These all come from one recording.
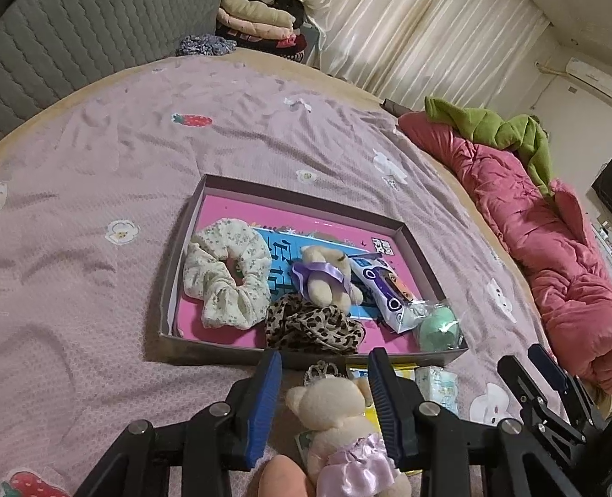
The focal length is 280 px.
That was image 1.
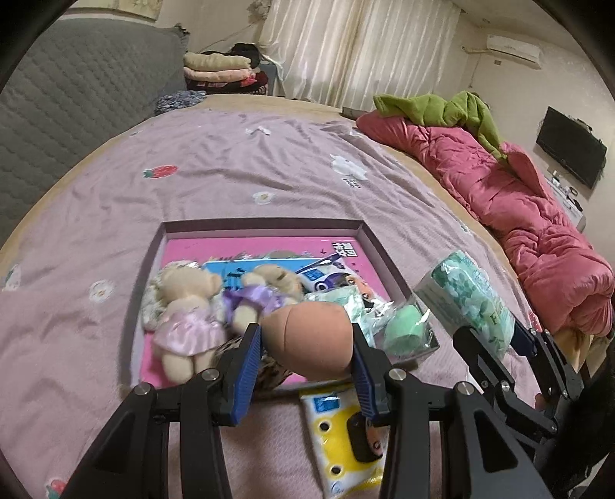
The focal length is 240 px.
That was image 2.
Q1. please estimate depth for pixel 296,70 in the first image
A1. 1219 millimetres.

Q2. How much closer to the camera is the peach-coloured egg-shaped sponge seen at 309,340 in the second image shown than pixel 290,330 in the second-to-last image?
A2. 103 millimetres.

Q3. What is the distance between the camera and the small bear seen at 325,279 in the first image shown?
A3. 228 millimetres.

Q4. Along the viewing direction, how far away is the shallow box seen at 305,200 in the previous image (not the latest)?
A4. 378 millimetres.

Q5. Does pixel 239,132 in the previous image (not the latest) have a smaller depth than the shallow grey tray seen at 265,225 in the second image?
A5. No.

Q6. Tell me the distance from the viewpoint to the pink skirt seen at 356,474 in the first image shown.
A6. 125 millimetres.

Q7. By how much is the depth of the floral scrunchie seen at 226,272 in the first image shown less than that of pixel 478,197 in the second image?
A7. 377 millimetres.

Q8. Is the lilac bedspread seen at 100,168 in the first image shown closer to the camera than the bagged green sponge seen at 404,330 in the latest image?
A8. No.

